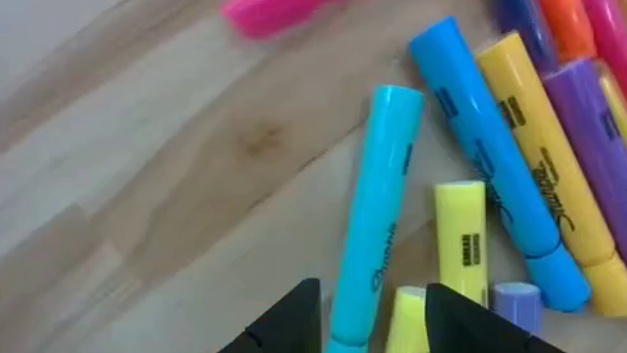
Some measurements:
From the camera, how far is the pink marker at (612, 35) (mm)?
Depth: 153mm.
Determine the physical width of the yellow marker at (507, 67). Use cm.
1.6cm wide.
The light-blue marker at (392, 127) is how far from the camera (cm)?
It's 14.3cm away.
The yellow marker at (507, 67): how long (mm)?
About 117mm, I think.
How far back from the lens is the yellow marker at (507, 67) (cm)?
The camera is 14.5cm from the yellow marker at (507, 67).
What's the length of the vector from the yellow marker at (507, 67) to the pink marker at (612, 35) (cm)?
Roughly 4.6cm.
